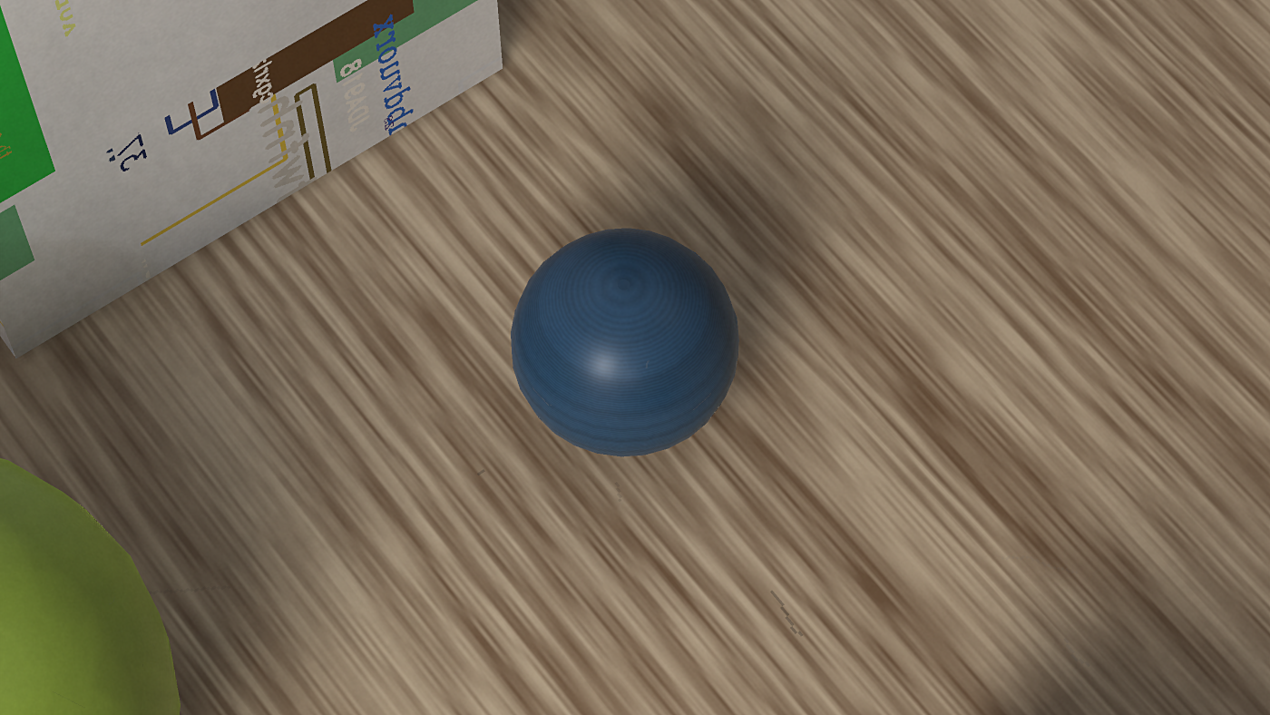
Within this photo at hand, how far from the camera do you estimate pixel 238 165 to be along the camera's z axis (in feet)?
1.465

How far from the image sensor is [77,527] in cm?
37.8

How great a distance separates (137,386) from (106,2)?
0.239ft

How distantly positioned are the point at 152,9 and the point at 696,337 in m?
0.089

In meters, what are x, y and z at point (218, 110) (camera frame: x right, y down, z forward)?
(-0.061, -0.036, 0.432)

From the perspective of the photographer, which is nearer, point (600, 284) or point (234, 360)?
point (600, 284)

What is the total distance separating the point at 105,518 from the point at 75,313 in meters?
0.034

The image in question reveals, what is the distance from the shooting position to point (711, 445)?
1.447ft

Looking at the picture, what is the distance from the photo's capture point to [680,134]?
46.8 centimetres

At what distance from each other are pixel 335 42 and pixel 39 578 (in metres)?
0.108

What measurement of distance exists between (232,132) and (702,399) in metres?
0.082

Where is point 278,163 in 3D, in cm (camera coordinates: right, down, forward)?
(-5.5, -3.0, 45.3)

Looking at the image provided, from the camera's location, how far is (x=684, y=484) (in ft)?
1.436

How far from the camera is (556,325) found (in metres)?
0.417

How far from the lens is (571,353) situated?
415mm

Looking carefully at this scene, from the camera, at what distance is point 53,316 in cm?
44.6

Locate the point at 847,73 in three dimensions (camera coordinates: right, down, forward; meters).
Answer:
(0.034, -0.046, 0.474)

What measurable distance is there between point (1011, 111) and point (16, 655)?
0.629 ft

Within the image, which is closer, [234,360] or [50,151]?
[50,151]

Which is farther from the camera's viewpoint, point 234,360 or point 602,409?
point 234,360

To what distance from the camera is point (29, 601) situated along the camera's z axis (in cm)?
36.2
